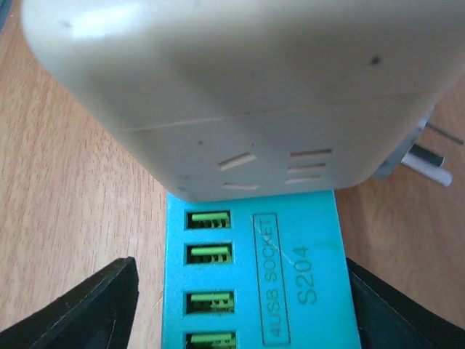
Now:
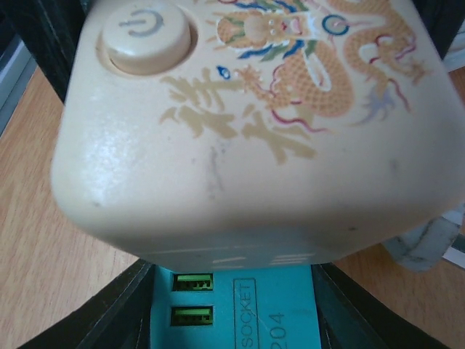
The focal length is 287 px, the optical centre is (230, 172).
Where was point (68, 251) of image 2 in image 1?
[60, 192]
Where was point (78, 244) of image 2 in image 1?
[69, 185]
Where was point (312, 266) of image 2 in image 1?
on the gripper
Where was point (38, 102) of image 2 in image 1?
[12, 57]
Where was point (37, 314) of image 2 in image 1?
[38, 248]
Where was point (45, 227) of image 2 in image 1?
[35, 172]
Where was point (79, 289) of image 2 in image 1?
[74, 223]
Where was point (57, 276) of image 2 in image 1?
[52, 215]
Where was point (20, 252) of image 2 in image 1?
[15, 197]
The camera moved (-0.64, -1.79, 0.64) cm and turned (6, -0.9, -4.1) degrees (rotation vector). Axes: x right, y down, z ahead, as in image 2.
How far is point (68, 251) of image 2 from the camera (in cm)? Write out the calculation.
Match in image 1: (60, 192)
Lens distortion: small
With the camera's turn undone = (60, 192) rotated by (-6, 0.9, 4.1) degrees = (62, 210)
Disparity in y = 210 - 251 = -41 px
Pixels from centre = 210 - 172 = 38 px
Depth = (focal length * move down - pixels from centre * move ahead) / disparity = (287 * (-1.79) - 38 * 0.64) / (-41) = (-513.73 - 24.32) / (-41) = -538.05 / (-41) = 13.1 cm
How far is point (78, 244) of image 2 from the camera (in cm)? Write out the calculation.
Match in image 1: (69, 185)
Lens distortion: small
With the camera's turn undone = (69, 185) rotated by (-6, 0.9, 4.1) degrees = (72, 204)
Disparity in y = 204 - 244 = -40 px
Pixels from centre = 204 - 172 = 32 px
Depth = (focal length * move down - pixels from centre * move ahead) / disparity = (287 * (-1.79) - 32 * 0.64) / (-40) = (-513.73 - 20.48) / (-40) = -534.21 / (-40) = 13.4 cm
